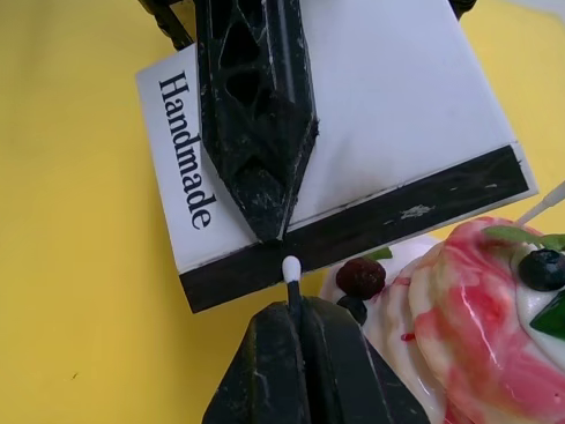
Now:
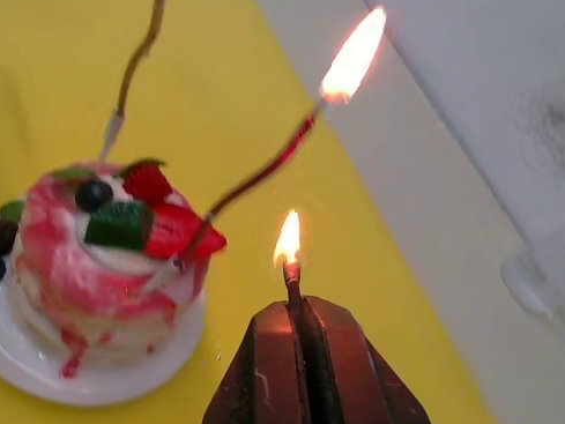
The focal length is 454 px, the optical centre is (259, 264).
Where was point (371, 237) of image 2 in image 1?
out of view
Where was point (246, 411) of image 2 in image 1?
on the gripper
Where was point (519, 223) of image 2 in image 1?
out of view
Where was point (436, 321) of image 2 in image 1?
out of view
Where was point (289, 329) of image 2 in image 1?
on the gripper
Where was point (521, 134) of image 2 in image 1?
out of view
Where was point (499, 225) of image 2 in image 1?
out of view
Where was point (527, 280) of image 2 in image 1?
out of view
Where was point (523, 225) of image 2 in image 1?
out of view
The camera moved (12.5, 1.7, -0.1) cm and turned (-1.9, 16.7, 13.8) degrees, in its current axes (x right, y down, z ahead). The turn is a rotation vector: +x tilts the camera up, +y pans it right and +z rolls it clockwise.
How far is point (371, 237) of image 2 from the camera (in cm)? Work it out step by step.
Same point in image 1: out of view, so can't triangulate
Depth ≈ 39.3 cm
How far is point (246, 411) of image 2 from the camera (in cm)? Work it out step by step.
Same point in image 1: it moves with the camera, so can't triangulate
Depth ≈ 6.5 cm
